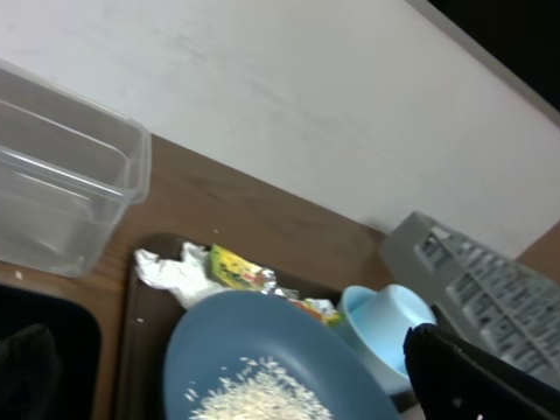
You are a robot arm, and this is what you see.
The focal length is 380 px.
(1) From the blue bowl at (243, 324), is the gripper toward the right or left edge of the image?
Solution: Left
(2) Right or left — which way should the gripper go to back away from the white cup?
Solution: Left
